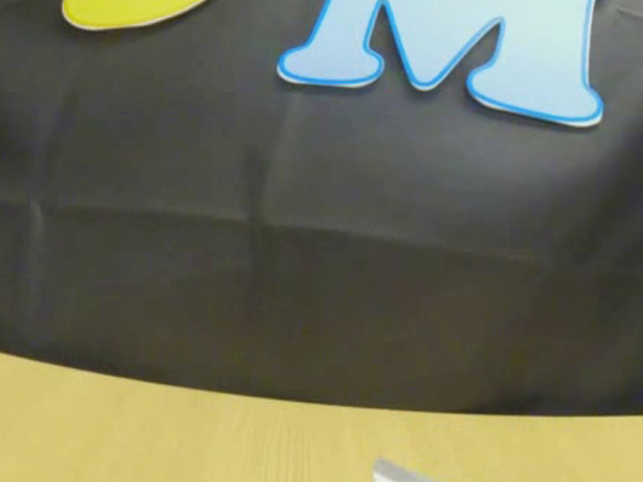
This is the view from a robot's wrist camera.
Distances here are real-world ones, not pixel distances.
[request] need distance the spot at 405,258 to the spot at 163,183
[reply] 338 millimeters
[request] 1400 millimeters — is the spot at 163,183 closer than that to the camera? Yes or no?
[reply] yes
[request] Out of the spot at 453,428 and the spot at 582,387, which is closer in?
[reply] the spot at 453,428
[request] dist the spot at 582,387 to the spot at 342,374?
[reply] 374 millimeters
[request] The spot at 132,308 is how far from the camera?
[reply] 577 millimeters
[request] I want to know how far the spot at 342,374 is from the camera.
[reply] 581 millimeters
